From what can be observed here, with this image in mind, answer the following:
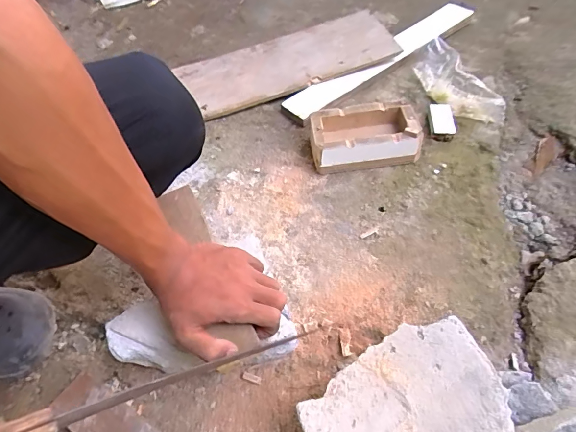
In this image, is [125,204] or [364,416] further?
[364,416]

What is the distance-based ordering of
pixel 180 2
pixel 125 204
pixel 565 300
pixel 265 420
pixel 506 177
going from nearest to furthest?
pixel 125 204 → pixel 265 420 → pixel 565 300 → pixel 506 177 → pixel 180 2

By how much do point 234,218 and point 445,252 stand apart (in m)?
0.311

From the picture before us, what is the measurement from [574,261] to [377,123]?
349mm

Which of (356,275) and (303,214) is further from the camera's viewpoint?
(303,214)

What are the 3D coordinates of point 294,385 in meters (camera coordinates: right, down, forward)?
(0.008, 0.197, 0.448)

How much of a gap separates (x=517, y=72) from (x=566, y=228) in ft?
1.166

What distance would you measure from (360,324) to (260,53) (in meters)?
0.585

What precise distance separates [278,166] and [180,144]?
32.7cm

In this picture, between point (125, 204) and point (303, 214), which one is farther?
point (303, 214)

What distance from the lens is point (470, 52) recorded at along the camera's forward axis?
82.0 centimetres

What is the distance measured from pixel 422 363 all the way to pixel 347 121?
0.410m

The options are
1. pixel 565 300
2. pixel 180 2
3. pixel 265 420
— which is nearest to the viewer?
pixel 265 420

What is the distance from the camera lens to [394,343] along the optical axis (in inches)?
15.46

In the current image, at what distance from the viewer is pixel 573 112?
70.0cm

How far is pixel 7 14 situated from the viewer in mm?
175

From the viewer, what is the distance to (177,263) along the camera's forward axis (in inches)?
14.48

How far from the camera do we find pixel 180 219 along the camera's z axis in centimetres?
44.6

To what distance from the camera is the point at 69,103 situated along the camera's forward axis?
206 millimetres

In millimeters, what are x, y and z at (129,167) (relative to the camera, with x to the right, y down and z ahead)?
(-112, -34, 272)

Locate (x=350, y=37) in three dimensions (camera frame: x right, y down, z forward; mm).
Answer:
(129, -365, 788)

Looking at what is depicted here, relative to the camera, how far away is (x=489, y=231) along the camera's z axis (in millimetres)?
555

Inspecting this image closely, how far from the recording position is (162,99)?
0.318 meters
